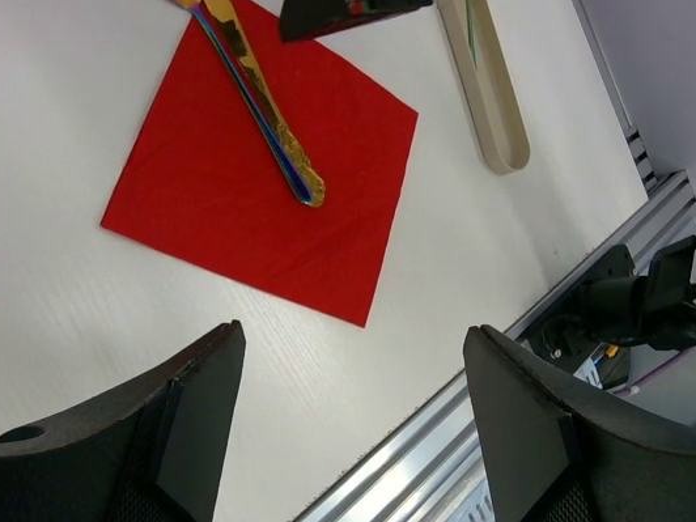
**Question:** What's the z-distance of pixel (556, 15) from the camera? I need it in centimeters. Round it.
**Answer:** About 59 cm from the camera.

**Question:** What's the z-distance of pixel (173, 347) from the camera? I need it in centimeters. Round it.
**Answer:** About 33 cm from the camera.

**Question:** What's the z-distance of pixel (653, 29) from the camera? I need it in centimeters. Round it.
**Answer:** About 65 cm from the camera.

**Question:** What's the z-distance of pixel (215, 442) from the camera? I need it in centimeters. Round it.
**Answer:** About 12 cm from the camera.

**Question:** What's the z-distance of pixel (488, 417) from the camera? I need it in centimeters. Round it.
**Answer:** About 12 cm from the camera.

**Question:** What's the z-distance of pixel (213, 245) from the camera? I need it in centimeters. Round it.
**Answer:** About 35 cm from the camera.

